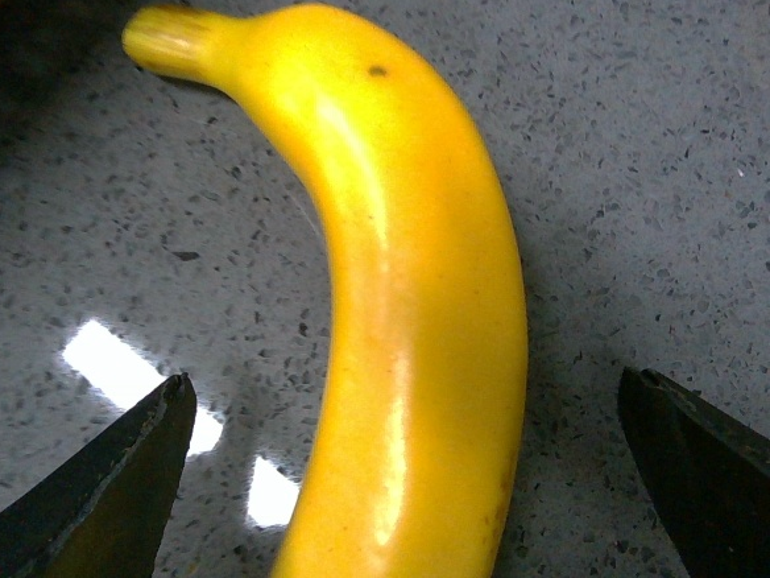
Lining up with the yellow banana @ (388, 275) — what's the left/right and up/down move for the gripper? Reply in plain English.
Along its own axes, the gripper should go toward the yellow banana @ (388, 275) by 0.1cm left and 2.3cm up.
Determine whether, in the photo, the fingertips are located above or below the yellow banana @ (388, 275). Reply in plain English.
In the photo, the fingertips are below the yellow banana @ (388, 275).
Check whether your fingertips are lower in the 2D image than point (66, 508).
No.
